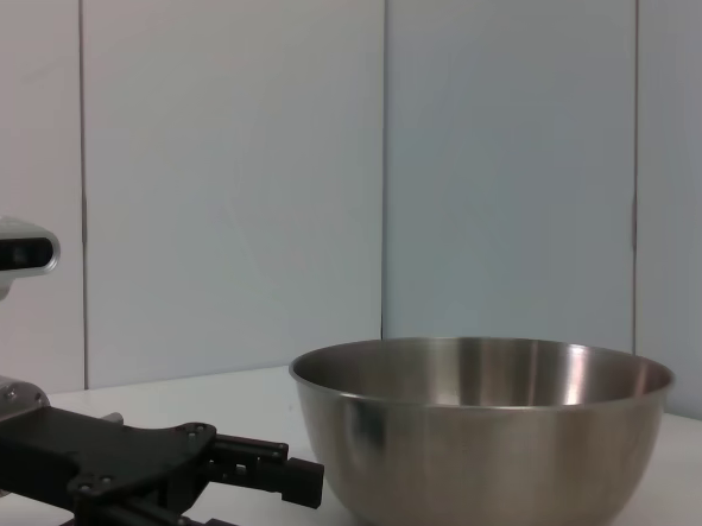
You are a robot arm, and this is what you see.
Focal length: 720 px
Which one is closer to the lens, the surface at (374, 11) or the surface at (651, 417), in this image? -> the surface at (651, 417)
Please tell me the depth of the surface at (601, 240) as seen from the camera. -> about 0.753 meters
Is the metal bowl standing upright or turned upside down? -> The metal bowl is standing upright.
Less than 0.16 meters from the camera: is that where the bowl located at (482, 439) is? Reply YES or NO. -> NO
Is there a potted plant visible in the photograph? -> No, there is no potted plant visible in the photograph.
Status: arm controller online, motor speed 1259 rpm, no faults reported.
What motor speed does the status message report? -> 1259 rpm
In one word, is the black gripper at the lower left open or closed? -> Open
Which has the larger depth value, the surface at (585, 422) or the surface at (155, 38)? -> the surface at (155, 38)
